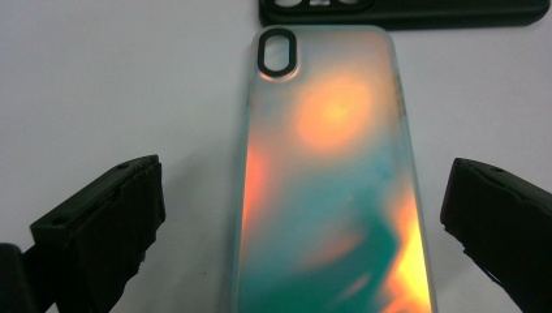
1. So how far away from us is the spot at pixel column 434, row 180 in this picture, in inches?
About 5.0 inches.
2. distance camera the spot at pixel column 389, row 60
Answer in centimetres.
About 14.0 centimetres.
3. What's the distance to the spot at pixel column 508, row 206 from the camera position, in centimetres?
About 6.7 centimetres.
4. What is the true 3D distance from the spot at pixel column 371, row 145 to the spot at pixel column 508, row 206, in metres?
About 0.060 metres.
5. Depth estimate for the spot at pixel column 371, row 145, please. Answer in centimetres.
About 12.3 centimetres.
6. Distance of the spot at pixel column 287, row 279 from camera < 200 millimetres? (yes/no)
Yes.
